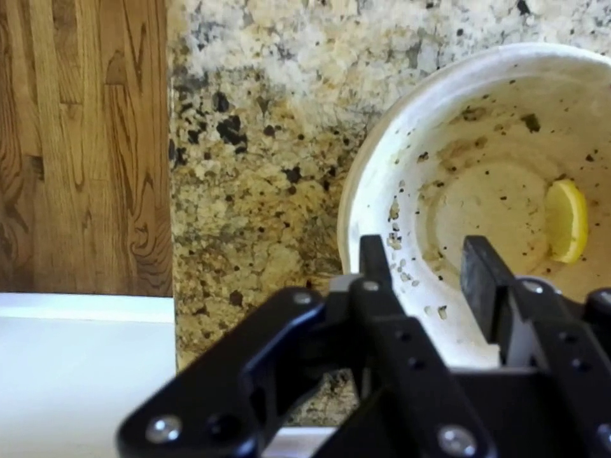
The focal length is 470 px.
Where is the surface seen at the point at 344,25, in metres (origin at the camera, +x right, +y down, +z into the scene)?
(0.025, -0.130, 0.297)

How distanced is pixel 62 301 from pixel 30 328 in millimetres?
137

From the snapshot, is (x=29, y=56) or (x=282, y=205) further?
(x=29, y=56)

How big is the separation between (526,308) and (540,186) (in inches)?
8.36

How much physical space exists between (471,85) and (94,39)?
122.8 centimetres

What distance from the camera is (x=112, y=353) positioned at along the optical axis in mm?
1099

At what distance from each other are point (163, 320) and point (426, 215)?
3.475 ft

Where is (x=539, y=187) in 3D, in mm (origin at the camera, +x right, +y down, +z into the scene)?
(156, -28, 299)

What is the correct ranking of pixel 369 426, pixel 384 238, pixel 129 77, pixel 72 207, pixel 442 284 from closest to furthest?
pixel 369 426 < pixel 384 238 < pixel 442 284 < pixel 129 77 < pixel 72 207

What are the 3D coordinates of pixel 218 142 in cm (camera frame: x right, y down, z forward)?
(-5.8, -5.8, 31.9)

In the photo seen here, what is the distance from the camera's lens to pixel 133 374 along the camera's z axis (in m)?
1.02

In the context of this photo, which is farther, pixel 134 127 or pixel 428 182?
pixel 134 127

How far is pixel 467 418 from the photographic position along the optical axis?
0.07 m

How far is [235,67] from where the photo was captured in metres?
0.31

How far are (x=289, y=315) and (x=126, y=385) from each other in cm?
98.4

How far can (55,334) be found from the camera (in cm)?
117.7

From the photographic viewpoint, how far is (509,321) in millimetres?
136

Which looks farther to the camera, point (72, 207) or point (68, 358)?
point (72, 207)

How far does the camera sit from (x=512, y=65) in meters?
0.24

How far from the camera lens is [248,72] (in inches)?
12.14

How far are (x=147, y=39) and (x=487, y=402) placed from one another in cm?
131.3

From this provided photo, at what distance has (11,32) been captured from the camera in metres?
1.24

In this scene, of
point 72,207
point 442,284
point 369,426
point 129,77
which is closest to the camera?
point 369,426
